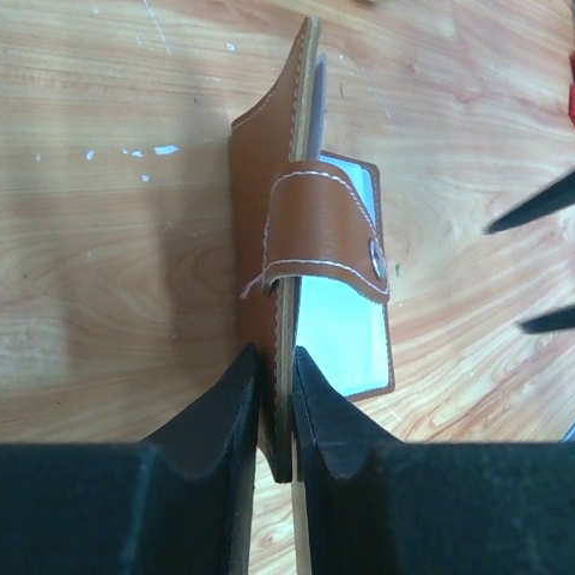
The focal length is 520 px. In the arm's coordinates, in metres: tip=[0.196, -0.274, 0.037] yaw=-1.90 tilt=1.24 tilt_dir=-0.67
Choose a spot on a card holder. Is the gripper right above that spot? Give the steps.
Card holder: at (303, 206)
Where the gripper would land: (212, 362)
Offset right in the image ~ -0.030 m, ignoring height (the point only appears right of the landing spot because of the viewpoint)
Offset up in the image ~ 0.026 m
Image right, in the arm's axes = (cos(yaw), sin(yaw)) = (cos(-1.90), sin(-1.90)) = (-0.323, -0.946)
Image up, in the arm's axes = (-sin(yaw), cos(yaw)) = (0.946, -0.323)
Move = offset right * image right + offset up * image up = -0.030 * (-0.323, -0.946) + 0.026 * (0.946, -0.323) = (0.034, 0.020) m
New position = tip + move = (0.196, -0.274) + (0.034, 0.020) = (0.230, -0.254) m
Length of the move = sqrt(0.034**2 + 0.020**2) = 0.039 m
Lined up (within 0.02 m)? 0.039 >= 0.02, so no
